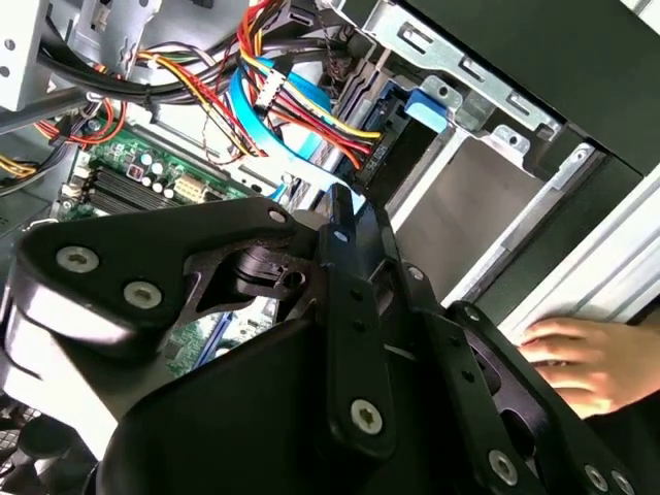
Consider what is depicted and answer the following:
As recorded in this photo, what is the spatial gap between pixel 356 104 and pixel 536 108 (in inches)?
2.94

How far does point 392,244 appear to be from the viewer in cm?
13.6

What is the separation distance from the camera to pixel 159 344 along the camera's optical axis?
0.229 feet

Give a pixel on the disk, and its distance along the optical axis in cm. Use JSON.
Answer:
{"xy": [407, 155], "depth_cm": 17.0}

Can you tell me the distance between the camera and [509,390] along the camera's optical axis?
0.104 meters

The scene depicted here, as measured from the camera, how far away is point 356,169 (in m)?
0.167

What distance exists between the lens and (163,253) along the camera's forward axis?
0.080 m

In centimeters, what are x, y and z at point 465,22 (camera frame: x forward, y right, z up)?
(13.0, 4.4, 7.2)

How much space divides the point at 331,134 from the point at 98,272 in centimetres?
11.3

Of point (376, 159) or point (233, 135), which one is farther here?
point (233, 135)

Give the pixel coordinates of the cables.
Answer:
[279,93]

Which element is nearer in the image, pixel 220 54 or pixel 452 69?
pixel 452 69

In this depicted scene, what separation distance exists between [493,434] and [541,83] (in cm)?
12.0

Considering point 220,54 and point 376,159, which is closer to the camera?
point 376,159

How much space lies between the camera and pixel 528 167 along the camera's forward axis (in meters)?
0.164

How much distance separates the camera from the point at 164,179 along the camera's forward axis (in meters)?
0.312

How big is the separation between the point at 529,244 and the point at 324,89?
0.166m

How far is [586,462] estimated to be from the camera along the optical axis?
3.27 inches

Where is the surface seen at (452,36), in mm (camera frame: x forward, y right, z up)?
(134, 41, 69)
